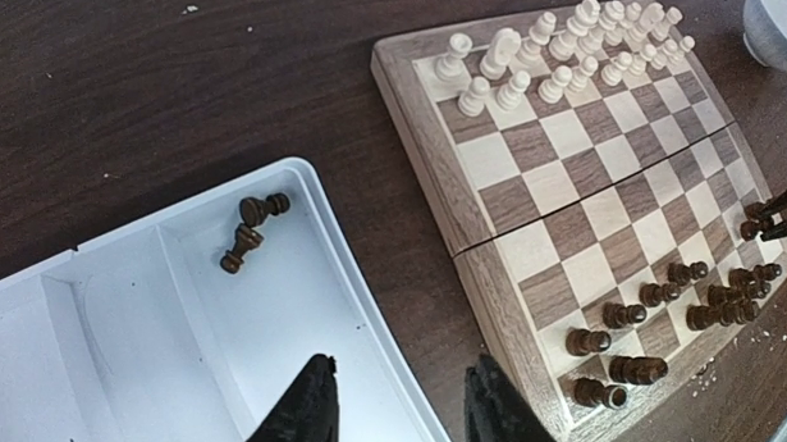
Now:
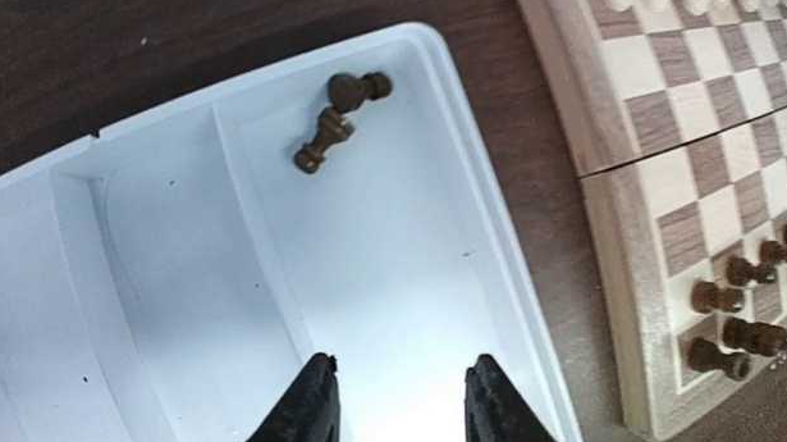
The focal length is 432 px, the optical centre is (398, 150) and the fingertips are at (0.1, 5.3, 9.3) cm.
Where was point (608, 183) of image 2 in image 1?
[469, 260]
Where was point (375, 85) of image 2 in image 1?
[275, 204]
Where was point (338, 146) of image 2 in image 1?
[251, 252]
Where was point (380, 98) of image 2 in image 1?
[280, 213]
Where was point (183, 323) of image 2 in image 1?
[148, 392]
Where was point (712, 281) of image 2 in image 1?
[586, 327]
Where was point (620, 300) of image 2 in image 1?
[498, 354]
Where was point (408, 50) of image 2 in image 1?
[292, 177]
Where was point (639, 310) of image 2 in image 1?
[513, 361]
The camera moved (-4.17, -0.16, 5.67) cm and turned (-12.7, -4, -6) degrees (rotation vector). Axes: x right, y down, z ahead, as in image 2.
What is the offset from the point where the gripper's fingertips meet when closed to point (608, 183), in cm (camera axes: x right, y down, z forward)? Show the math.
Match in image 1: (469, 260)
Lens distortion: too large to triangulate
Depth by eye ≈ 17.2 cm
Right of the camera ≈ 9.1 cm
Down from the camera ≈ 1.4 cm
Offset = (right, down, depth) - fingertips = (9.1, 1.4, 17.2) - (0.1, 5.3, 9.3) = (9.0, -3.9, 7.9) cm
If I closed now, would that point be between the fingertips? no
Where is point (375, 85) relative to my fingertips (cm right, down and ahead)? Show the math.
Match in image 1: (275, 204)
Lens distortion: small
With the camera's turn undone = (275, 204) rotated by (12.7, 4, 6) degrees = (307, 96)
Disparity in x = 307 - 375 = -68 px
Pixels from centre = 307 - 398 = -91 px
Depth = (focal length · move right - pixels from centre · move ahead) / disparity = (432 · (-4.17) - (-91) · 5.67) / (-68) = (-1801.44 - (-515.97)) / (-68) = -1285.47 / (-68) = 18.9 cm
Right of the camera = (x - centre x) · depth / focal length = (375 - 398) · 18.9 / 432 = -1.0 cm
Down from the camera = (y - centre y) · depth / focal length = (85 - 150) · 18.9 / 432 = -2.8 cm
Offset = (right, down, depth) - fingertips = (-1.0, -2.8, 18.9) - (0.1, 5.3, 9.3) = (-1.1, -8.1, 9.6) cm
If I closed now, would that point be between the fingertips? no
